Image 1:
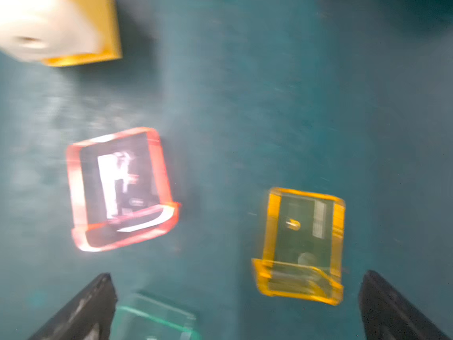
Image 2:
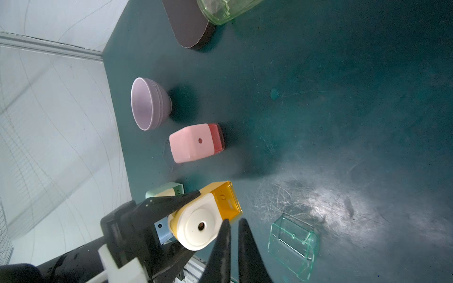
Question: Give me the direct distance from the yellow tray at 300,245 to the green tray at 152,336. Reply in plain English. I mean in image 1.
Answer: Estimated: 0.118 m.

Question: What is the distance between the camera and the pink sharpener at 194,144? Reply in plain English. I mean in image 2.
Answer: 0.254 m.

